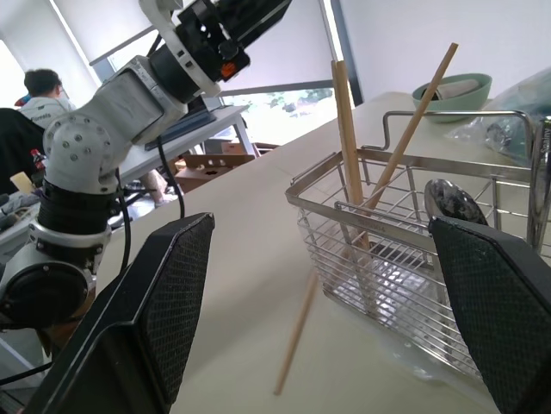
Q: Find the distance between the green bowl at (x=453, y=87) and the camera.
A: 0.66m
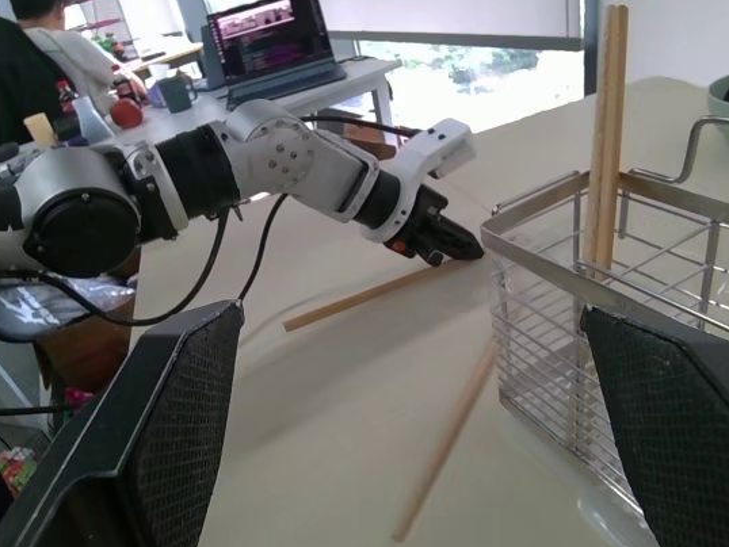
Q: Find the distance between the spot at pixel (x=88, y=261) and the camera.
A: 0.32m
